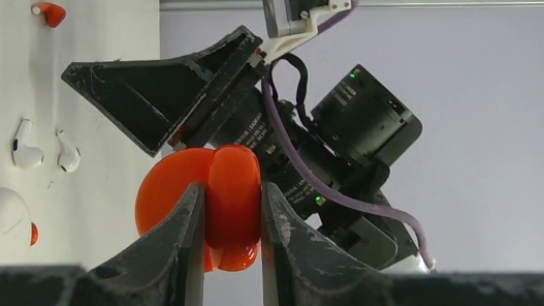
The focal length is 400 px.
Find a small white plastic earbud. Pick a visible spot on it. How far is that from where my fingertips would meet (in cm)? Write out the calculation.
Where the fingertips would meet: at (233, 188), depth ≈ 14.9 cm
Small white plastic earbud: at (28, 157), depth ≈ 24.0 cm
Forward = object depth - fingertip depth = 24.0 - 14.9 = 9.1 cm
Right of the fingertips ≈ -12.4 cm
Down from the fingertips ≈ -0.7 cm
Straight-line distance = √(forward² + right² + down²) = √(9.1² + (-12.4)² + (-0.7)²) = 15.4 cm
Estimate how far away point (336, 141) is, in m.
0.29
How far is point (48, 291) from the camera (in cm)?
3.3
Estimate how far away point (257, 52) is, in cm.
27.1
